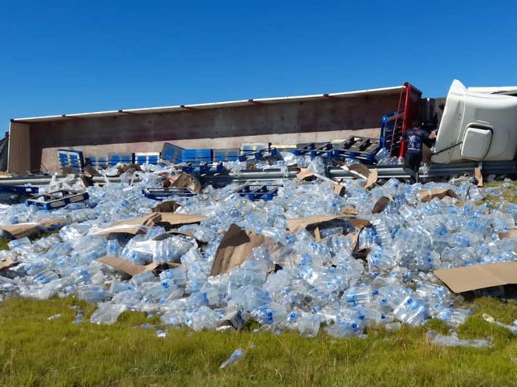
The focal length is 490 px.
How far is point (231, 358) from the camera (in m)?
3.24
